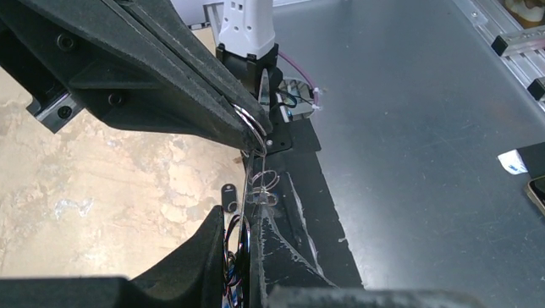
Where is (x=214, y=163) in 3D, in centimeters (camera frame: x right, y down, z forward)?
(-9.2, 1.5, 57.3)

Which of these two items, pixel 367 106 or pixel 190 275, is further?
pixel 367 106

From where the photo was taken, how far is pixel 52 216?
527mm

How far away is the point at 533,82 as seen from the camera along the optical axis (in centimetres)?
62.9

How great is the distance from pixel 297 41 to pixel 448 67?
0.283 metres

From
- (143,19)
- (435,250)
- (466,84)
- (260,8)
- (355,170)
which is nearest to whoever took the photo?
(143,19)

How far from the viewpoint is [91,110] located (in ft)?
0.483

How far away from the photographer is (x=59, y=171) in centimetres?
56.8

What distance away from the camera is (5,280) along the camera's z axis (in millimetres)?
33

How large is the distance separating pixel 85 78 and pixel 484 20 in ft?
2.679

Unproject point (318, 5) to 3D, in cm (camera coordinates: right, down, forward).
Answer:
(9.7, -31.6, 77.1)

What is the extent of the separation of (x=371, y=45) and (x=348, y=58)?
61 millimetres

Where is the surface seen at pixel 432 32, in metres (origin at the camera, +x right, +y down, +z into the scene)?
(0.315, -0.240, 0.722)

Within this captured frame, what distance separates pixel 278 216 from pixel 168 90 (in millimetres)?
422

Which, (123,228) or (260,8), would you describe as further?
(123,228)

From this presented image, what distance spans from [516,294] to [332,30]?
0.533 metres

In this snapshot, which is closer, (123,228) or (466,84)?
(123,228)

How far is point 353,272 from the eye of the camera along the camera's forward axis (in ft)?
1.564

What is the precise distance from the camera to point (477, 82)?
0.652m

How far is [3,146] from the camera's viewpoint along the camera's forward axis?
0.593 meters

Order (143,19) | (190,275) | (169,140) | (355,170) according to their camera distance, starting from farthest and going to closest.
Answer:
(169,140), (355,170), (143,19), (190,275)

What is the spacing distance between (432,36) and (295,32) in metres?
0.267

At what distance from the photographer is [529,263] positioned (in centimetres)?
48.3
